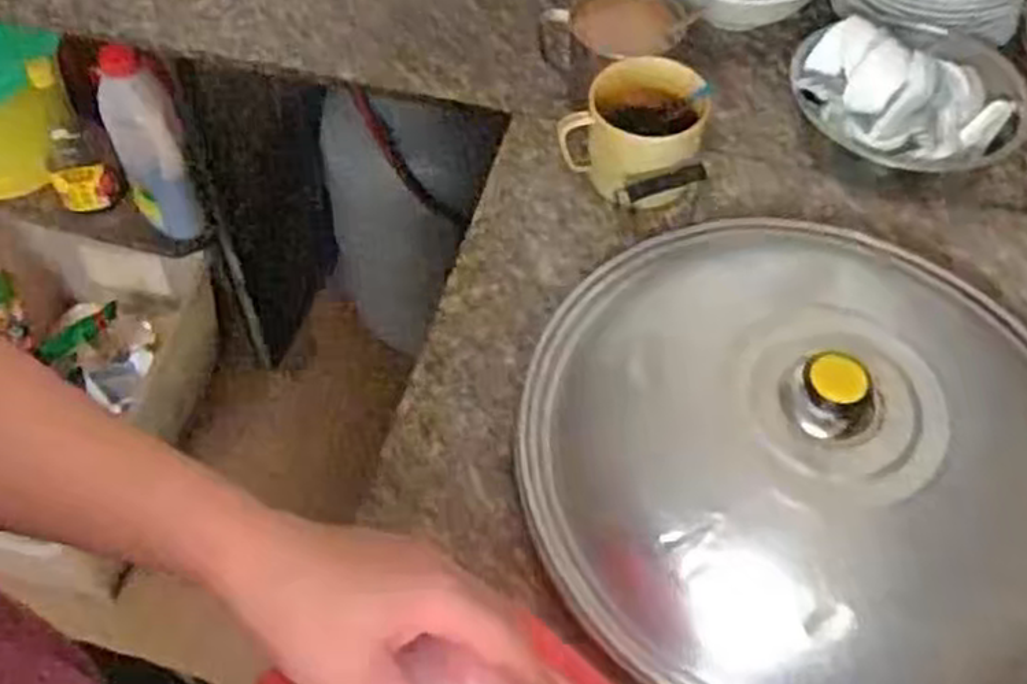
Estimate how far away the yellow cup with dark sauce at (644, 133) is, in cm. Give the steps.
Edges: (556, 128), (707, 128)
True span ≈ 12.9 cm
Apparent span = 707 - 556 = 151 px
Focal length ≈ 1020 px
Distance = focal length × true span / apparent span = 1020 × 12.9 / 151 = 87.1 cm
